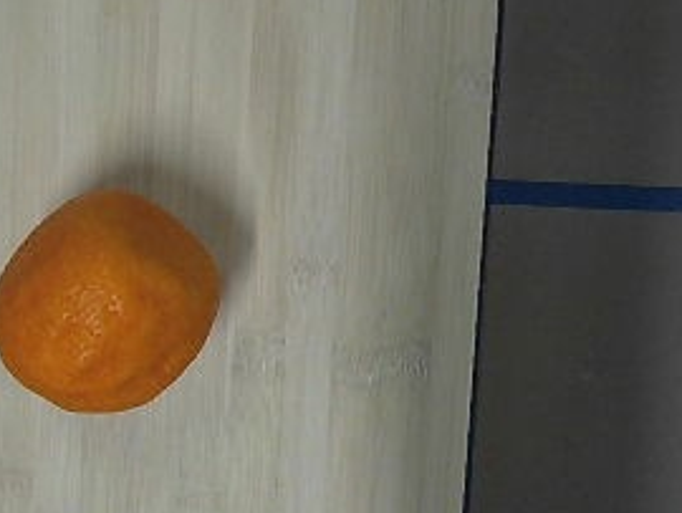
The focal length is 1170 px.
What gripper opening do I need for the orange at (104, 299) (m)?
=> 0.076 m
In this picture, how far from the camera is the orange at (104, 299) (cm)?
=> 38.8 cm
